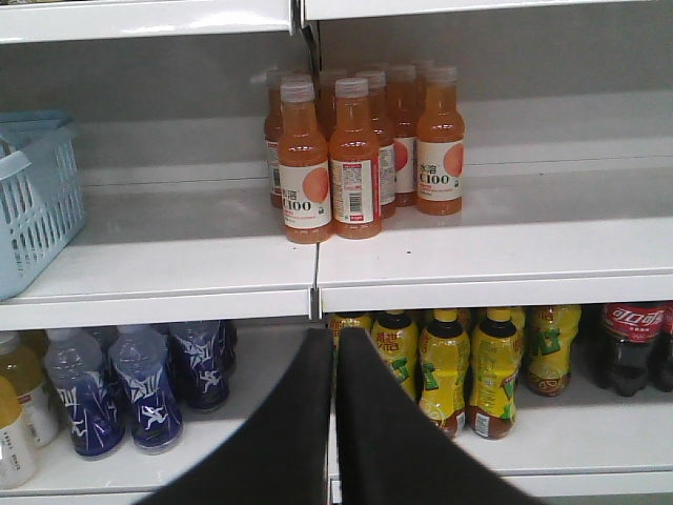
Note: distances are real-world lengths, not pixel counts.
> how far away is the point at (527, 261) from the point at (195, 343)
About 47.9cm apart.
> Tell me how far into the scene the point at (195, 343) sits, measured from the camera.
The camera is 77.2cm from the point at (195, 343).
> Need depth of the point at (648, 178) from the camera.
81.4cm, roughly.
> Give me the depth of the point at (62, 210).
Roughly 68.1cm.
> Is it the case that the point at (527, 261) lies farther from the camera than the point at (385, 342)? Reply YES or NO.
NO
> Quick one: the point at (118, 101) or the point at (432, 330), which is farther out from the camera?
Probably the point at (118, 101).
> Now find how far the point at (385, 342) is from the point at (62, 210).
Roughly 46.1cm in a straight line.
